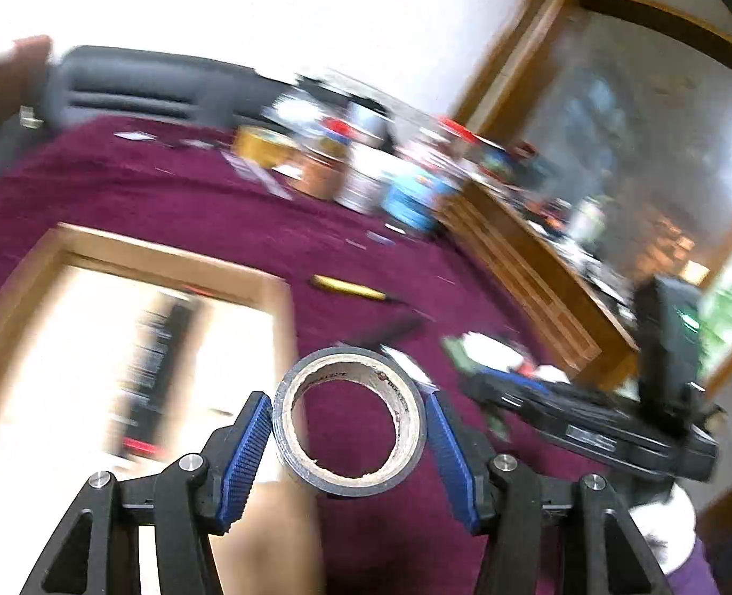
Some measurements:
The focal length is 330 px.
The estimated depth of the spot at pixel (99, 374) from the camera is 6 inches.
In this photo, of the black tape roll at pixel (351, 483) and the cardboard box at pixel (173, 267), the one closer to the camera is the black tape roll.
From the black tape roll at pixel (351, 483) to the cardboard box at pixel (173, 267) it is 9 inches.
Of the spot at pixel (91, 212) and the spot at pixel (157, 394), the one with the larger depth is the spot at pixel (91, 212).
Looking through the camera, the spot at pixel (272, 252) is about 14 inches away.
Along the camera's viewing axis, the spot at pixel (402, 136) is 71 inches out.
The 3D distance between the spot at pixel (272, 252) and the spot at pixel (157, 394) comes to 9 inches.
